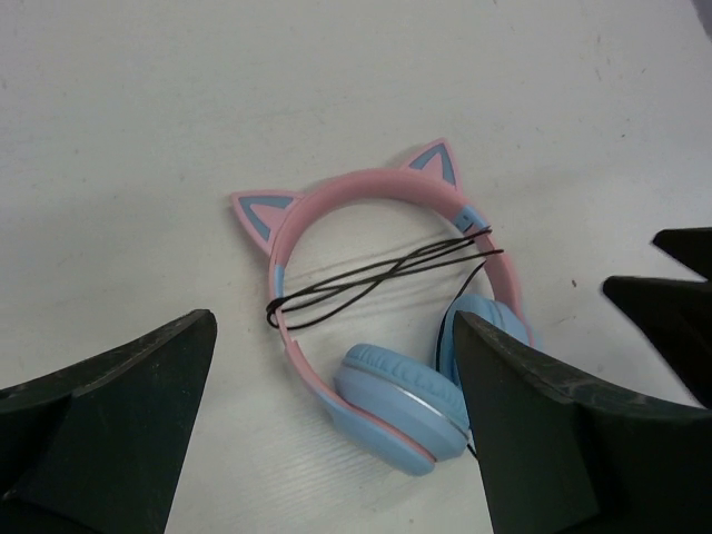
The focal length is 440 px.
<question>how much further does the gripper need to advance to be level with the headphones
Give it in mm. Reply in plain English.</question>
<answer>12mm.</answer>
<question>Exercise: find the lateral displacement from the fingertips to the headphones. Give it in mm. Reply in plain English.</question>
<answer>Roughly 35mm right for the headphones.</answer>
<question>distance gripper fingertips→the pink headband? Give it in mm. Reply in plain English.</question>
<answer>159mm.</answer>
